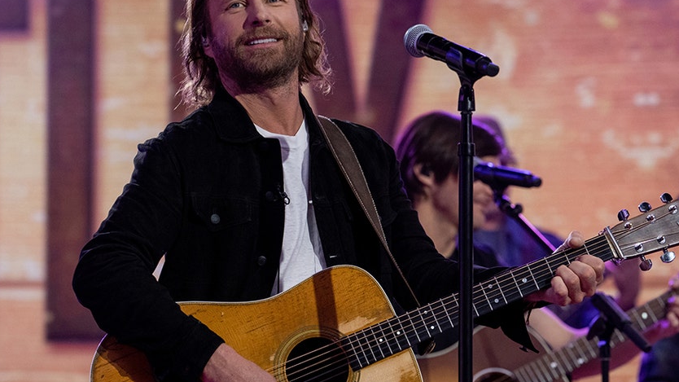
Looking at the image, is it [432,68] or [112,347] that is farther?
[432,68]

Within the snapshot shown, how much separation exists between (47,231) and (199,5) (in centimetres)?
622

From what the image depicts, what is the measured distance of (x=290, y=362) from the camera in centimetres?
508

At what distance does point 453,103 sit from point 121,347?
7349 mm

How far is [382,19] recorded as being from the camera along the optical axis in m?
12.4

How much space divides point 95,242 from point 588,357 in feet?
11.6

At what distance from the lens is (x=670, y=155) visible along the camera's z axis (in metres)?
11.9

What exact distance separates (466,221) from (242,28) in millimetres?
1511

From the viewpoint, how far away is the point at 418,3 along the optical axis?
1228 centimetres

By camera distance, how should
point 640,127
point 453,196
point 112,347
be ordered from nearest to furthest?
point 112,347
point 453,196
point 640,127

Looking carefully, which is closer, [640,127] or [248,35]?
[248,35]

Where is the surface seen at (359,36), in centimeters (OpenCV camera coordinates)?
(13, -104, 1240)

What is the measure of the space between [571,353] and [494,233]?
1.21m

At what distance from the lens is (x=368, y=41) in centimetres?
1240

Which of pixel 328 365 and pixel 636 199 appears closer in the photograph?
pixel 328 365

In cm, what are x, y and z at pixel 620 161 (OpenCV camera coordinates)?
(182, -19, 1198)

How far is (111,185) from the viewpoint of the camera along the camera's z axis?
12214 millimetres

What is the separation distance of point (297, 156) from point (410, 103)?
262 inches

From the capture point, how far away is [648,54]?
39.5 ft

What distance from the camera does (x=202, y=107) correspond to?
18.8ft

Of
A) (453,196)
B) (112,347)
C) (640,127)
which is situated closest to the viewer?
(112,347)

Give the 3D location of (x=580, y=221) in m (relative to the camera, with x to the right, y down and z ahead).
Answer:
(1.56, 0.20, 11.95)

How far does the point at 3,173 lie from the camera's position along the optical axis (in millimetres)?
12173
